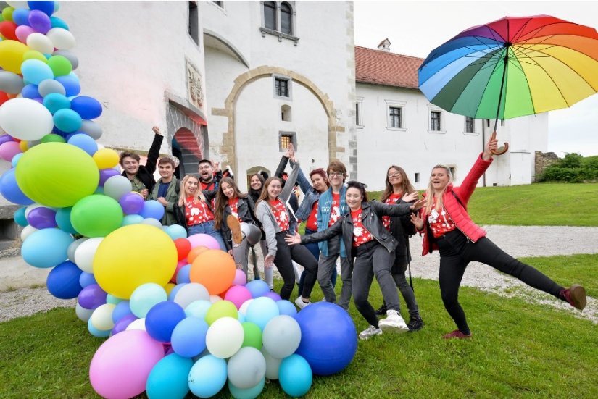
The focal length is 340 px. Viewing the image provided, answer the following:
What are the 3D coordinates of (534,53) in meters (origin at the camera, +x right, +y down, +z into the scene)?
(2.04, -1.26, 2.92)

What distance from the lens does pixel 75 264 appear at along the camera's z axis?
134 inches

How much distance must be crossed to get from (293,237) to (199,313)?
1419 mm

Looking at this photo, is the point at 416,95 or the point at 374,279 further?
the point at 416,95

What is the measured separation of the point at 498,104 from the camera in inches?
122

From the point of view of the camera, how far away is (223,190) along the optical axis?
4355 millimetres

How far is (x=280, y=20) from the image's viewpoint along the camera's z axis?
50.4ft

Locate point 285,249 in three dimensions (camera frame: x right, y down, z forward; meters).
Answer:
(-0.17, 0.62, 4.17)

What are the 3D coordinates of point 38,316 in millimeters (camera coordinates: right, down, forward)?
(-3515, 1586, 4555)

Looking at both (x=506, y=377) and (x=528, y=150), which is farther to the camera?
(x=528, y=150)

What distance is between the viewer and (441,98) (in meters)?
3.47

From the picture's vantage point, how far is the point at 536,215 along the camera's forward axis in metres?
13.3

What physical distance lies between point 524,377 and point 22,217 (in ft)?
16.2

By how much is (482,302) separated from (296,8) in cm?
1546

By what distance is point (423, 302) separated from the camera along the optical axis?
457cm

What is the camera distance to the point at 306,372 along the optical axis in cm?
254

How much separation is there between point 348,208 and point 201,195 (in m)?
1.97

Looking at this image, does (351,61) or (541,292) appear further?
(351,61)

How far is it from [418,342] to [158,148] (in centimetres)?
411

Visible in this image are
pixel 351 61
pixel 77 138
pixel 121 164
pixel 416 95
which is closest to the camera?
pixel 77 138

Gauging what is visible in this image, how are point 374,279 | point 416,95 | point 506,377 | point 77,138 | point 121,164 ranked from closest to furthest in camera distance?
point 506,377, point 77,138, point 121,164, point 374,279, point 416,95

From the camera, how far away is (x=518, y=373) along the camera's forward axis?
2791 millimetres

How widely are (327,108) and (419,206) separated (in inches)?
560
